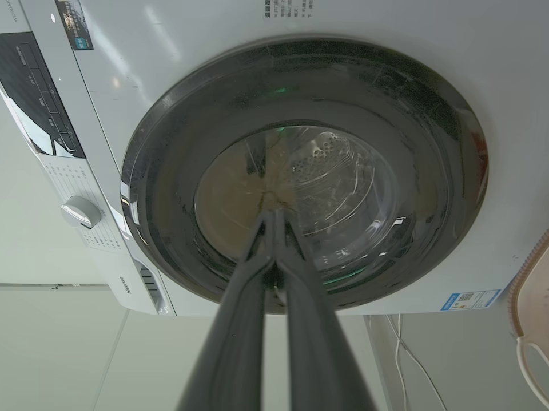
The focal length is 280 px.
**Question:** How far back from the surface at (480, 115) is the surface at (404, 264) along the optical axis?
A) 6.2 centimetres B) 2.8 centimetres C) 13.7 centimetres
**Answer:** C)

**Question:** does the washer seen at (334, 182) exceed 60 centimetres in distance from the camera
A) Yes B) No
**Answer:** B)

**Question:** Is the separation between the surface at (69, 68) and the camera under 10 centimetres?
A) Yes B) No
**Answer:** B)

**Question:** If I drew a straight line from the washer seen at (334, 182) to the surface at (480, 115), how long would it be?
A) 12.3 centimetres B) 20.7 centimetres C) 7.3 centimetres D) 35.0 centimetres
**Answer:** B)

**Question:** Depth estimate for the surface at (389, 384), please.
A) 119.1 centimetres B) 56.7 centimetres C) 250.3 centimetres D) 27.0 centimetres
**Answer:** A)

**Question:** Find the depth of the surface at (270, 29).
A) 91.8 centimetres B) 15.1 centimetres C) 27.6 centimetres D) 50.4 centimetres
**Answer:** C)

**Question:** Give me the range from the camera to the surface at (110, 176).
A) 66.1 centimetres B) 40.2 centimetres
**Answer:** B)

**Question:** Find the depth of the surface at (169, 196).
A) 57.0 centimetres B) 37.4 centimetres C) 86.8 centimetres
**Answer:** B)

